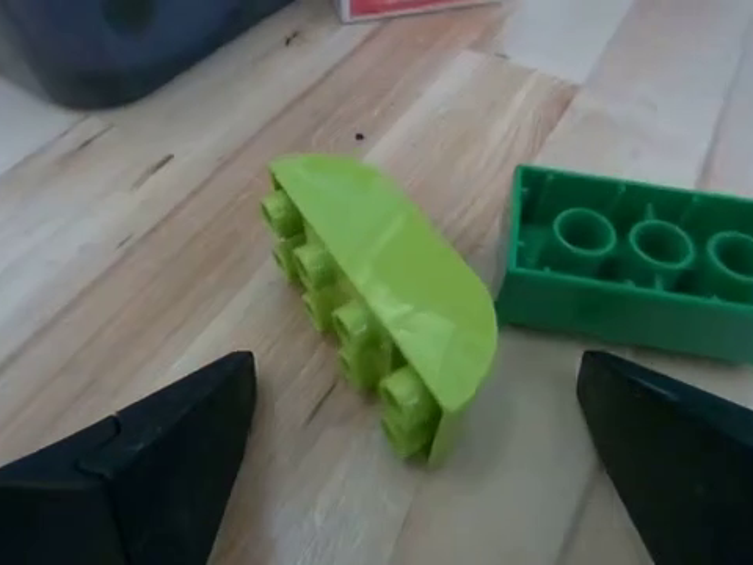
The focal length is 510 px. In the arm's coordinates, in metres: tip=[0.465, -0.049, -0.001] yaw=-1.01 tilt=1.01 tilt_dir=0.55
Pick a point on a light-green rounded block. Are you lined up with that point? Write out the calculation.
Light-green rounded block: at (383, 314)
Going straight down, the gripper lands at: (425, 376)
Error right in the image ≈ -0.010 m
Error up in the image ≈ -0.003 m
Image right, in the arm's axes = (cos(yaw), sin(yaw)) = (cos(-1.01), sin(-1.01)) = (0.532, -0.847)
Image up, in the arm's axes = (-sin(yaw), cos(yaw)) = (0.847, 0.532)
Move = error right × image right + error up × image up = -0.010 × (0.532, -0.847) + (-0.003) × (0.847, 0.532) = (-0.008, 0.007) m
Goal = tip + move = (0.465, -0.049) + (-0.008, 0.007) = (0.457, -0.042) m
Distance to move = √((-0.008)² + 0.007²) = 0.011 m
Lined up (within 0.02 m)? 0.011 < 0.02, so yes
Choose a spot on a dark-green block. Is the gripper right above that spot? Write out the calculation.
Dark-green block: at (665, 269)
Going straight down, the gripper lands at: (425, 376)
Error right in the image ≈ 0.048 m
Error up in the image ≈ 0.014 m
Image right, in the arm's axes = (cos(yaw), sin(yaw)) = (cos(-1.01), sin(-1.01)) = (0.532, -0.847)
Image up, in the arm's axes = (-sin(yaw), cos(yaw)) = (0.847, 0.532)
Move = error right × image right + error up × image up = 0.048 × (0.532, -0.847) + 0.014 × (0.847, 0.532) = (0.037, -0.033) m
Goal = tip + move = (0.465, -0.049) + (0.037, -0.033) = (0.502, -0.082) m
Distance to move = √(0.037² + (-0.033)²) = 0.050 m
Lined up (within 0.02 m)? 0.050 ≥ 0.02, so no
